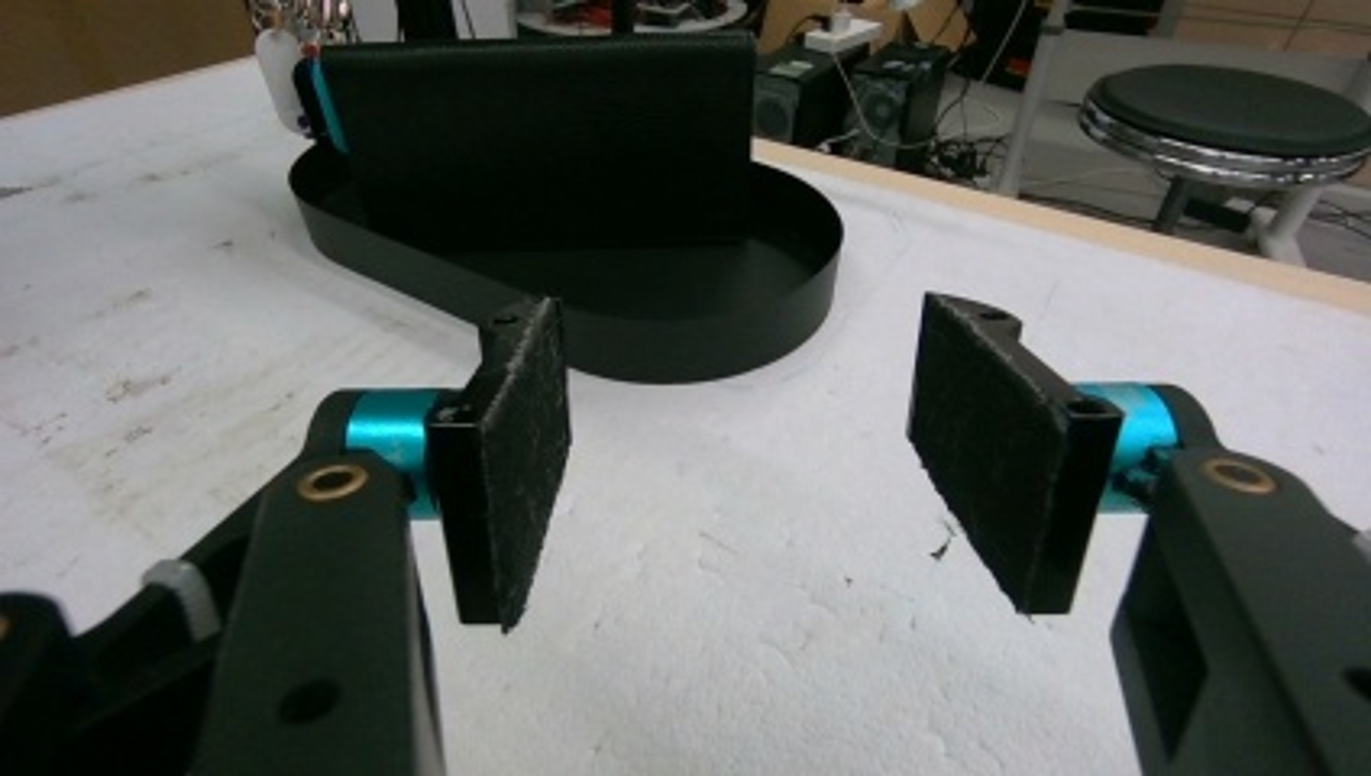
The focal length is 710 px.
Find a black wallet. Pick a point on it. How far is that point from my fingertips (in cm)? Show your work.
Where the fingertips would meet: pixel (740, 428), depth ≈ 11.2 cm
Black wallet: pixel (531, 140), depth ≈ 31.9 cm
Ahead = object depth − fingertip depth = 31.9 − 11.2 = 20.7 cm
Right of the fingertips ≈ -7.8 cm
Down from the fingertips ≈ -11.9 cm
Straight-line distance = √(ahead² + right² + down²) = √(20.7² + (-7.8)² + (-11.9)²) = 25.1 cm
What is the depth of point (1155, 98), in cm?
88.2
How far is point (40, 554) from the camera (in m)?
0.213
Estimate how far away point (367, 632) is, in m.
0.055
